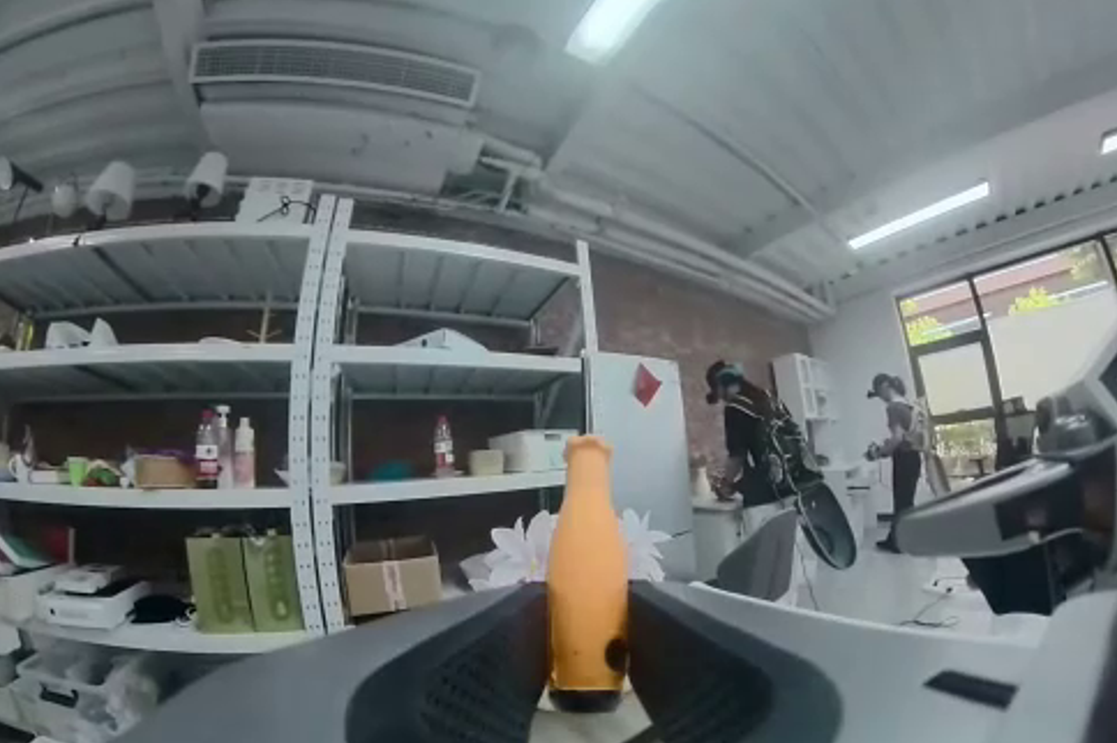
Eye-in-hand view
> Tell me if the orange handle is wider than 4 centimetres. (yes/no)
no
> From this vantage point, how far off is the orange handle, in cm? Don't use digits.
ten centimetres
